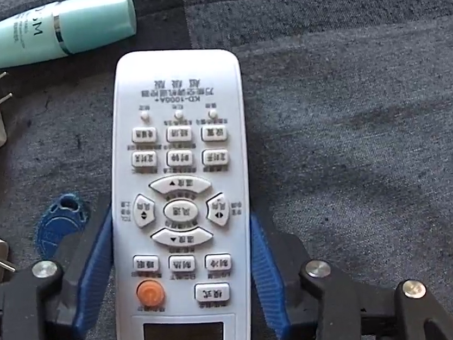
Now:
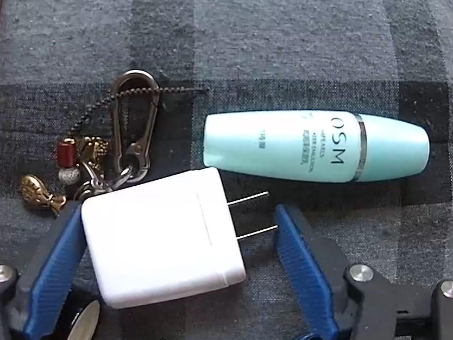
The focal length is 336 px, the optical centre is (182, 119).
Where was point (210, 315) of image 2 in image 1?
out of view
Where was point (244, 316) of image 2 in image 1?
[8, 185]
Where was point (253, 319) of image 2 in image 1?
[15, 187]
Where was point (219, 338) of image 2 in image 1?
out of view
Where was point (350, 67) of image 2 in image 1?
out of view
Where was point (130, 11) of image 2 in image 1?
out of view
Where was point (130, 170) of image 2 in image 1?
out of view
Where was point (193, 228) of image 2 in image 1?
out of view
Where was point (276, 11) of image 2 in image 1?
out of view
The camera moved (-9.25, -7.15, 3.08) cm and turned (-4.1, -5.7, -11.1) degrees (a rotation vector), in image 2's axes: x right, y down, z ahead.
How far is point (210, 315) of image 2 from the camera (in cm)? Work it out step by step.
Same point in image 1: out of view, so can't triangulate
Depth by eye ≈ 11.6 cm
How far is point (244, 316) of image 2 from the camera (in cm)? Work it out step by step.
Same point in image 1: (8, 185)
Lens distortion: too large to triangulate
Depth by eye ≈ 11.4 cm
